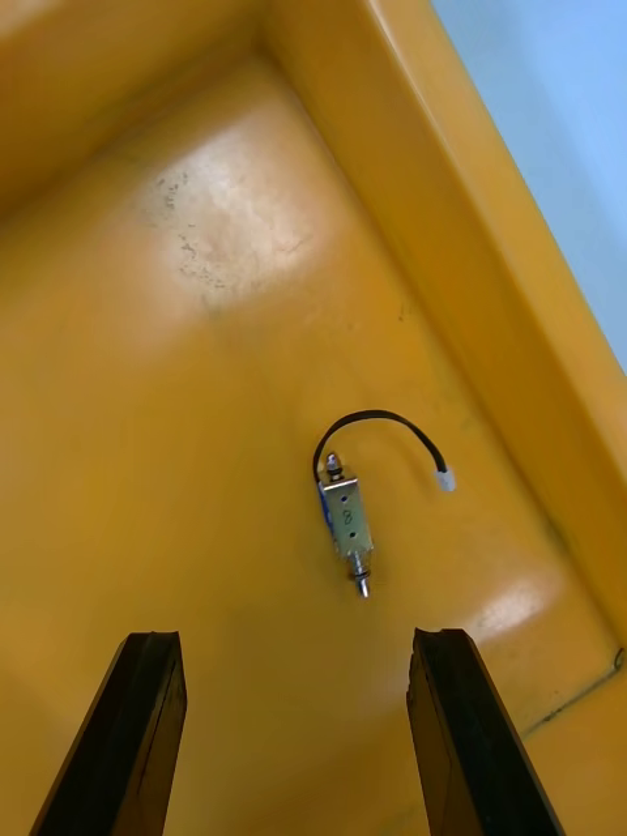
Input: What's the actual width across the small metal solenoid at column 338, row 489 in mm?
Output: A grasp on the small metal solenoid at column 338, row 489 requires a jaw opening of about 14 mm.
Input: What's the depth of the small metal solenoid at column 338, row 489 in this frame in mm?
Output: The small metal solenoid at column 338, row 489 lies at roughly 191 mm from the camera.
